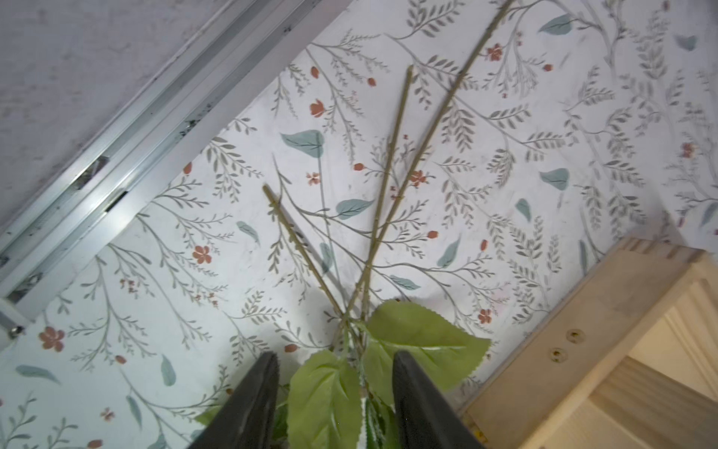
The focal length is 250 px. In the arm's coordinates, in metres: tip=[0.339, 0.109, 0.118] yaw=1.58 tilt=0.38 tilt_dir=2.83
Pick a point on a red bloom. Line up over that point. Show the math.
Red bloom: pixel (51, 337)
Where the gripper would land: (325, 272)
Offset right in the picture ~ -0.207 m
Offset up in the picture ~ -0.039 m
Picture right, in the arm's axes = (cos(yaw), sin(yaw)) = (cos(1.58), sin(1.58)) = (-0.009, 1.000)
Picture up, in the arm's axes = (-sin(yaw), cos(yaw)) = (-1.000, -0.009)
Move = offset right * picture right + offset up * picture up = -0.207 * (-0.009, 1.000) + (-0.039) * (-1.000, -0.009) = (0.041, -0.207) m
Target = tip + move = (0.339, 0.109) + (0.041, -0.207) = (0.380, -0.098) m
Length of the move = sqrt(0.041**2 + (-0.207)**2) = 0.211 m
Lined up already (within 0.02 m)? 0.211 >= 0.02, so no
